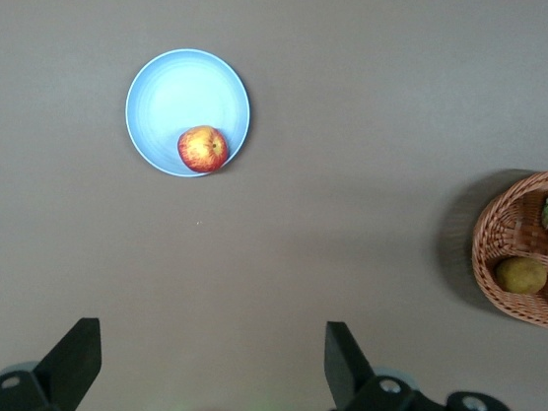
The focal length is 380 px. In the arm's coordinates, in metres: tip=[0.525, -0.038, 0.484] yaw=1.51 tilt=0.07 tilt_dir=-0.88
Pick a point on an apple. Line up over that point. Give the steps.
Apple: at (202, 148)
Where the gripper would land: (246, 197)
Error right in the picture ≈ -0.063 m
Error up in the picture ≈ 0.084 m
Picture right, in the arm's axes = (cos(yaw), sin(yaw)) = (cos(1.51), sin(1.51)) = (0.061, 0.998)
Picture up, in the arm's axes = (-sin(yaw), cos(yaw)) = (-0.998, 0.061)
Move = error right × picture right + error up × picture up = -0.063 × (0.061, 0.998) + 0.084 × (-0.998, 0.061) = (-0.088, -0.058) m
Target = tip + move = (0.525, -0.038) + (-0.088, -0.058) = (0.437, -0.096) m
Distance to move = √((-0.088)² + (-0.058)²) = 0.105 m
Lined up to begin with (within 0.02 m)? 0.105 ≥ 0.02, so no
